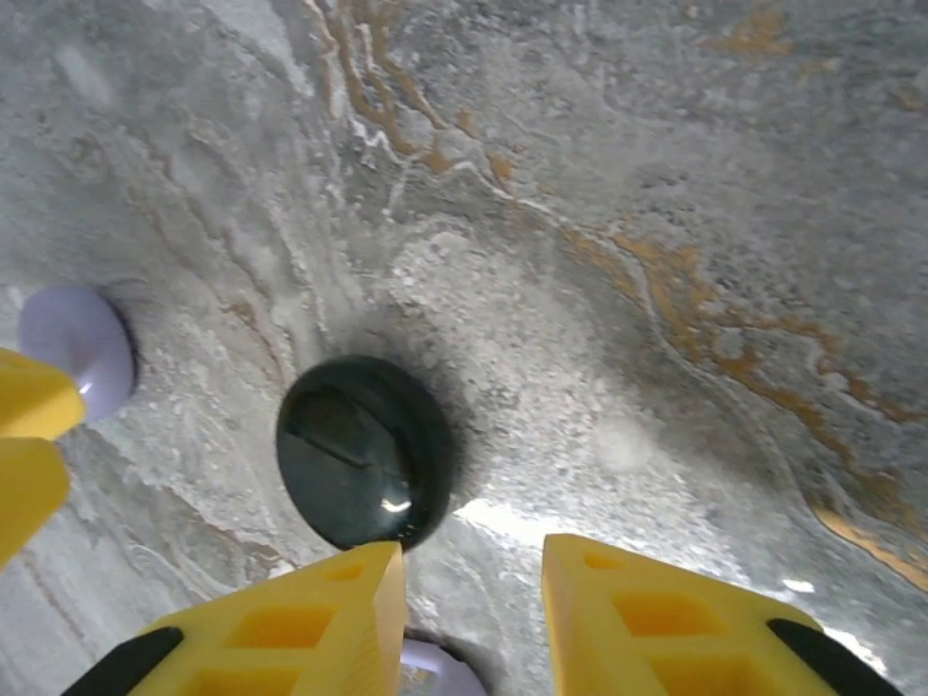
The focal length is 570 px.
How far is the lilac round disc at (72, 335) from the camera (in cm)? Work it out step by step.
Physical size ≈ 4.6 cm
Endpoints: (33, 294), (128, 393)
Size in the image = √((128 − 33)² + (393 − 294)²) = 137 px
Depth = focal length × physical size / size in the image = 570 × 4.6 / 137 = 19.1 cm
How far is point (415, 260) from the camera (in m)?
0.131
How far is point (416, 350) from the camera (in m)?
0.136
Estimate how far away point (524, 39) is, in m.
0.107
